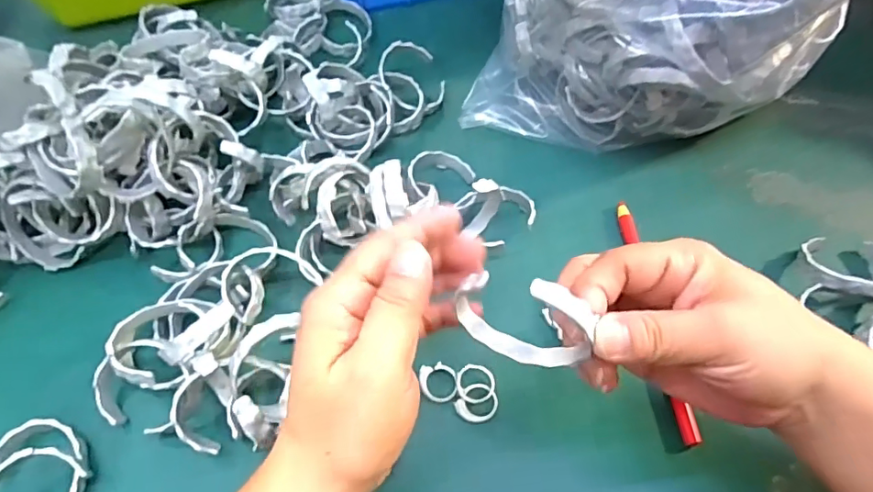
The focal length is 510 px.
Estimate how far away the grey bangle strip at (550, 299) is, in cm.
22.5
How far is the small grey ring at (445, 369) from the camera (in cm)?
30.2
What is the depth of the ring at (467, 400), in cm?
29.7
